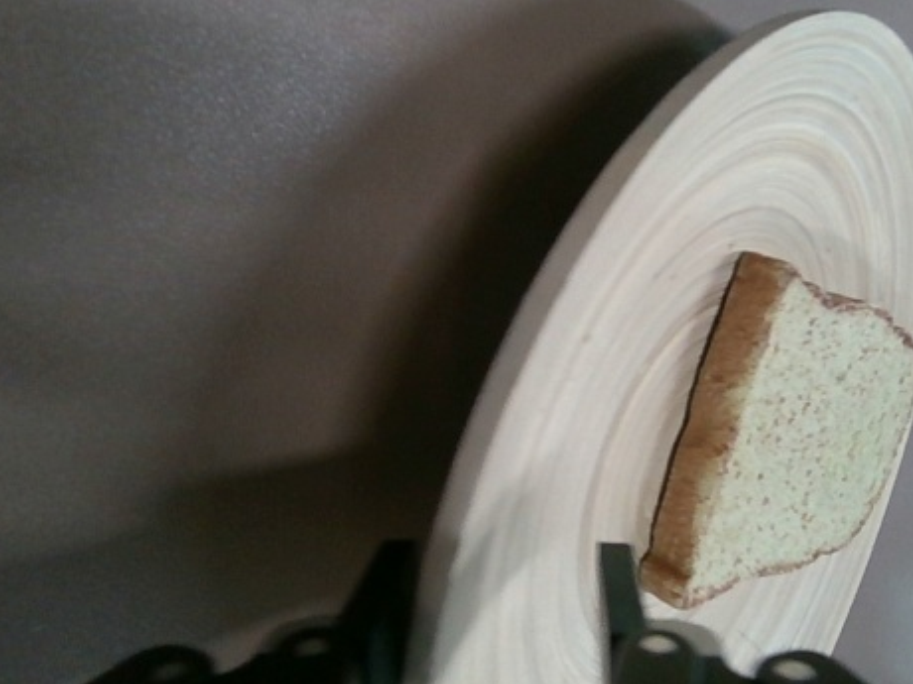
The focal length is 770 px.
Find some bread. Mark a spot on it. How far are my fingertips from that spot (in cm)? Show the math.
Where the fingertips would meet: pixel (505, 614), depth: about 16.4 cm
Bread: pixel (796, 435), depth: about 27.8 cm
Forward = object depth - fingertip depth = 27.8 - 16.4 = 11.4 cm
Right of the fingertips: about 9.8 cm
Down from the fingertips: about -2.2 cm
Straight-line distance = sqrt(forward^2 + right^2 + down^2) = sqrt(11.4^2 + 9.8^2 + (-2.2)^2) = 15.2 cm
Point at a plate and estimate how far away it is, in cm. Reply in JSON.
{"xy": [786, 139], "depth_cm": 22.3}
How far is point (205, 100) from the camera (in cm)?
12.9
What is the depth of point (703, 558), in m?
0.25
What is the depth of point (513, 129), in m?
0.19
